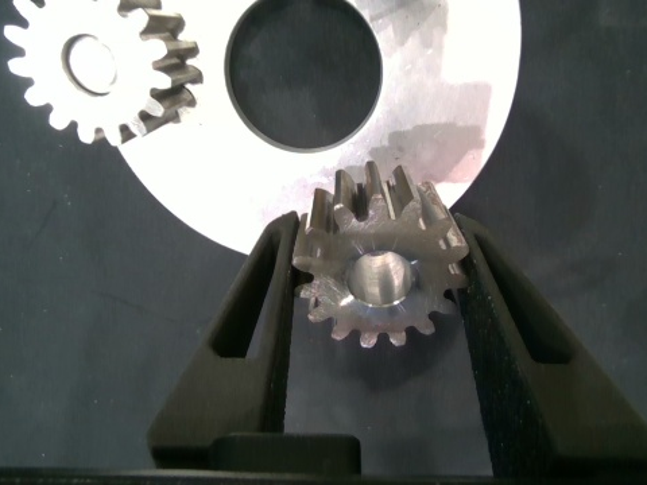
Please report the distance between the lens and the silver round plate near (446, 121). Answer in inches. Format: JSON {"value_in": 5.8}
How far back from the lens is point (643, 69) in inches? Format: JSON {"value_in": 5.6}
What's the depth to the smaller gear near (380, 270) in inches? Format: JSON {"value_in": 4.2}
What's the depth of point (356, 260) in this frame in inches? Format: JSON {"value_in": 4.1}
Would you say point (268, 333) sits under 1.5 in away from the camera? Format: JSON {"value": false}
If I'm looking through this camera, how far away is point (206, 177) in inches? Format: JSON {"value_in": 6.2}
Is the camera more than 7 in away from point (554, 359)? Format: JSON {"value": false}
